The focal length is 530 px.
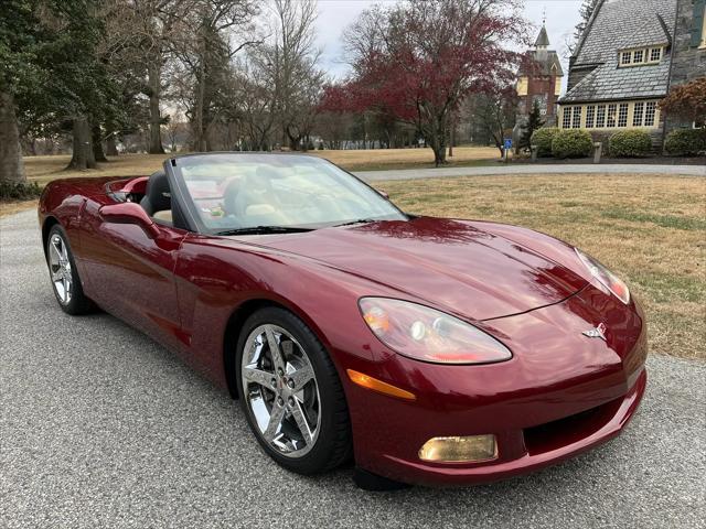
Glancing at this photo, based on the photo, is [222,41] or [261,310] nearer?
[261,310]

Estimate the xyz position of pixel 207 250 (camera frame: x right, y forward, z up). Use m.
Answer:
(-0.69, 2.53, 0.07)

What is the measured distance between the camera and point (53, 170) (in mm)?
32938

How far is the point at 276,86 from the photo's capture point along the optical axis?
135 ft

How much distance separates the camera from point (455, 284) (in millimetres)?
2160

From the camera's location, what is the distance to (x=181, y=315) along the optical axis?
2.69m

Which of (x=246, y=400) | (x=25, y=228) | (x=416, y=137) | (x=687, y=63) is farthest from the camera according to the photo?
(x=416, y=137)

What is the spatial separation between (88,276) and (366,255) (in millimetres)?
2393

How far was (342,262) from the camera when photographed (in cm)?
224

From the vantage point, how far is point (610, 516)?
75.9 inches

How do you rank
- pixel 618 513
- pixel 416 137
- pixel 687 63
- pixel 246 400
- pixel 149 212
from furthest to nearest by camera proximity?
pixel 416 137 → pixel 687 63 → pixel 149 212 → pixel 246 400 → pixel 618 513

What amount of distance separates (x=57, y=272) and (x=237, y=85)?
1552 inches

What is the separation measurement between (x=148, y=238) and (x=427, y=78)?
72.3ft

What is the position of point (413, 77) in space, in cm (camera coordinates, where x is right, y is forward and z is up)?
(259, 2281, 806)

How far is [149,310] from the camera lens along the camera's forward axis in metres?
3.00

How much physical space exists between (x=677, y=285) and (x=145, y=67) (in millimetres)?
28919

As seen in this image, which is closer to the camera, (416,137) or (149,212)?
(149,212)

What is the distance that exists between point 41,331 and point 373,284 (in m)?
3.12

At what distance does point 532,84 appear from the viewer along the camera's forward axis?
49125 millimetres

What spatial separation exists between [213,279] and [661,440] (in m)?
2.19

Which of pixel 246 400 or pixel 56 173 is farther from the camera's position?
pixel 56 173

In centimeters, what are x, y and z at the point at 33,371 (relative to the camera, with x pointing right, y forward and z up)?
(-197, 327, -66)

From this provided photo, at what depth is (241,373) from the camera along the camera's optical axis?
2393mm
